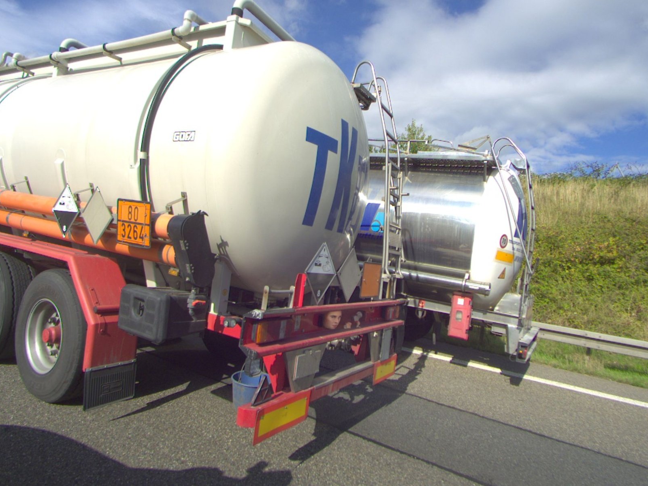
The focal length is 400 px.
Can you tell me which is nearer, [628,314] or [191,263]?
[191,263]

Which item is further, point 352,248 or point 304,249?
point 352,248

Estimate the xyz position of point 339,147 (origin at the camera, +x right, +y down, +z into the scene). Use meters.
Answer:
(0.12, -0.70, 3.07)

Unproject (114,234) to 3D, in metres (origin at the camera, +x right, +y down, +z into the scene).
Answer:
(-1.64, -0.06, 3.13)

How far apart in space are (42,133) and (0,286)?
145 centimetres

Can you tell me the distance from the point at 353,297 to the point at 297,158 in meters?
1.10

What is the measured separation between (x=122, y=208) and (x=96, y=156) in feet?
1.56

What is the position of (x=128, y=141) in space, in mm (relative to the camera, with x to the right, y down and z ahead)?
(-1525, -761, 3150)

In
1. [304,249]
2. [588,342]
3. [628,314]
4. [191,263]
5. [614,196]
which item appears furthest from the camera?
[614,196]

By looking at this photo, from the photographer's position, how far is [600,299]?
11252 millimetres

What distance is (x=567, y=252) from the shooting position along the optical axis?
12614 mm

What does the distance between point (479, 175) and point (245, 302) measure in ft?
13.4

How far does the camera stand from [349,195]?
329 cm

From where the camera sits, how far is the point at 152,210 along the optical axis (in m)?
2.85

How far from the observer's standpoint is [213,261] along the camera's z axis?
8.62 feet

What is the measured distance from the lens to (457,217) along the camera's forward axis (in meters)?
5.73

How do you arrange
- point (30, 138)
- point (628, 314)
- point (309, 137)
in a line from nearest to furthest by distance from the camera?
point (309, 137)
point (30, 138)
point (628, 314)

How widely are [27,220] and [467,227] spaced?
17.0ft

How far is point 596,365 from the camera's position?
25.6 ft

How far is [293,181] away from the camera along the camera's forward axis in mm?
2823

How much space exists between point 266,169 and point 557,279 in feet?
40.6

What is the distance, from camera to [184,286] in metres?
3.15

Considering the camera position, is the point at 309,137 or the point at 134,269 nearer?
the point at 309,137
